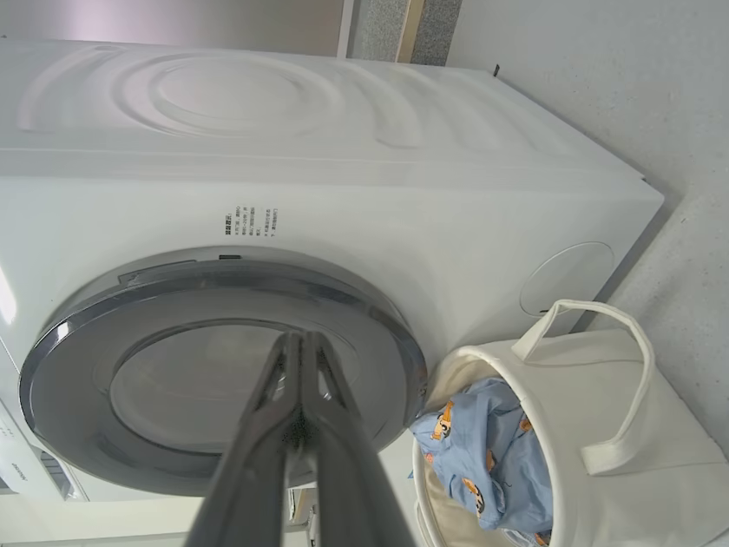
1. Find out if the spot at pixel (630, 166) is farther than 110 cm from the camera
no
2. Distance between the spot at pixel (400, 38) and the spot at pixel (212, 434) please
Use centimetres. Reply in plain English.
Roughly 86.5 cm in a straight line.
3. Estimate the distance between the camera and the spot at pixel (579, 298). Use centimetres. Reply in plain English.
About 57.7 cm from the camera.
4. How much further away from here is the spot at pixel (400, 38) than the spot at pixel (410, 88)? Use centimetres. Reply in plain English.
The gap is 26.7 cm.
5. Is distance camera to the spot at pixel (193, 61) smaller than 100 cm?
yes
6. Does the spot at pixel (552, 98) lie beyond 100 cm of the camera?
no
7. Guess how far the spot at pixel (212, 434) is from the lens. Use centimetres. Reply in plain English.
Roughly 63.0 cm from the viewpoint.
